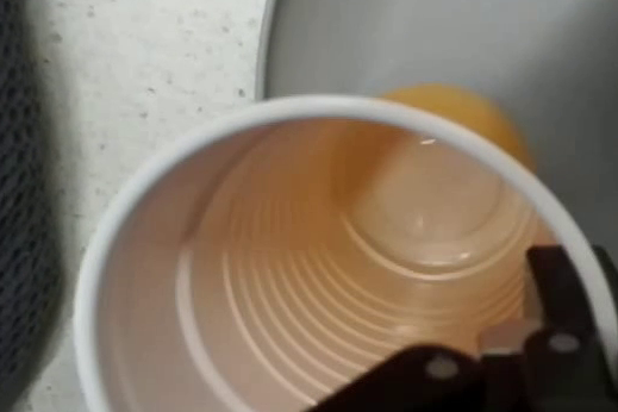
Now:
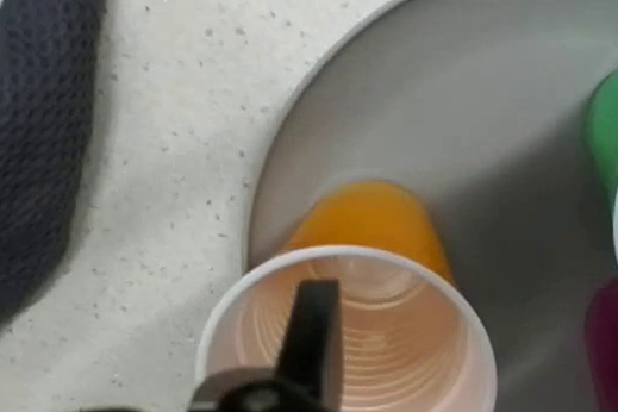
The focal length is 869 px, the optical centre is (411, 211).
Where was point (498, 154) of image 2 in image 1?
out of view
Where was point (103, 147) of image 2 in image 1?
[70, 134]
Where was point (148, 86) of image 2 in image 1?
[100, 37]
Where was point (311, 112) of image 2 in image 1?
[307, 0]
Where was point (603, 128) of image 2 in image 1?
out of view
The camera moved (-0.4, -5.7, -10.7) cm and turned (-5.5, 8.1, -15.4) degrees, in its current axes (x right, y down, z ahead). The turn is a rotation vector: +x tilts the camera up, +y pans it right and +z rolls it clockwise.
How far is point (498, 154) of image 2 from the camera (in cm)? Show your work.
Match in image 1: out of view, so can't triangulate
Depth: about 36.6 cm
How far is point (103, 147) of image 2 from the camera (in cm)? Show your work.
Match in image 1: (70, 134)
Lens distortion: small
With the camera's turn undone = (70, 134) rotated by (5.5, -8.1, 15.4) degrees = (-40, -72)
Disparity in y = -72 - 147 = -219 px
Pixels from centre = -72 - 211 = -283 px
Depth = (focal length * move down - pixels from centre * move ahead) / disparity = (869 * (-5.7) - (-283) * (-10.7)) / (-219) = (-4953.3 - 3028.1) / (-219) = -7981.4 / (-219) = 36.4 cm
